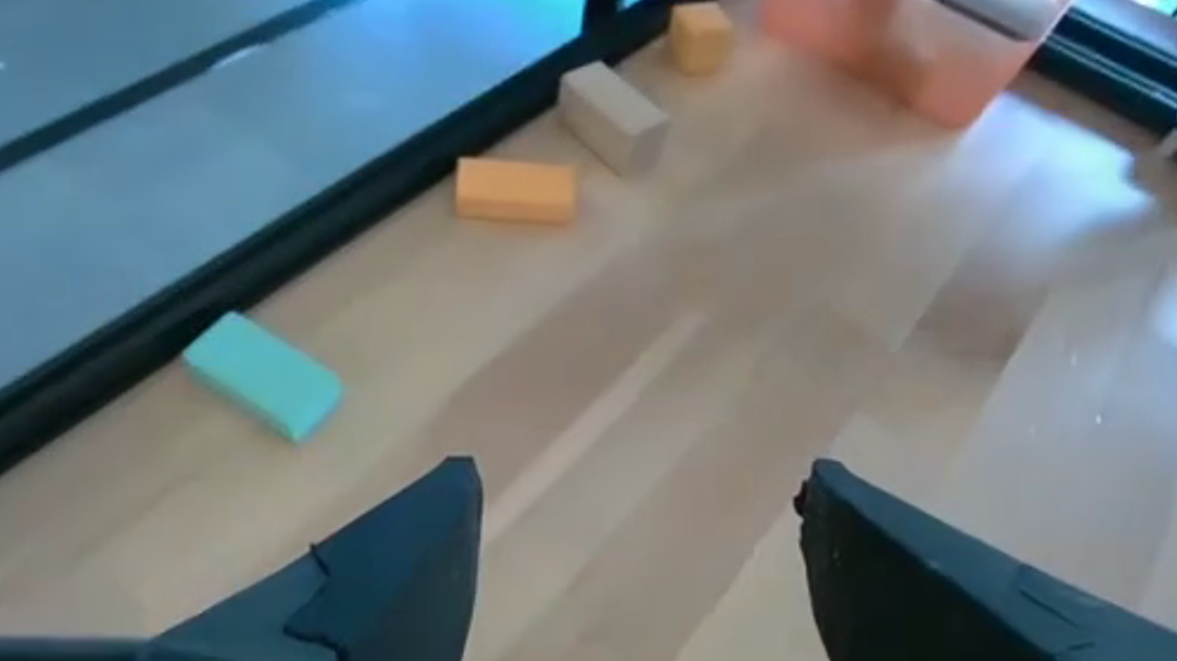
Query: Which edge of the image, right or left, should be trimmed inward to remove the teal block at pixel (267,376) while keeping the orange bar?
Result: left
Query: Asked to hand over the left-hand one of the two as seen in the picture, which would you give, the orange bar or the small orange cube at pixel (700,34)?
Result: the orange bar
Query: Suppose both were swapped for identical balls at the same spots. Which ball would appear tinier, the teal block at pixel (267,376) or the small orange cube at pixel (700,34)?
Result: the small orange cube
Query: If you number the objects in this photo along a horizontal line so that the teal block at pixel (267,376) gets a smaller number than the wood block at pixel (614,115), do you start counting from the right or left?
Result: left
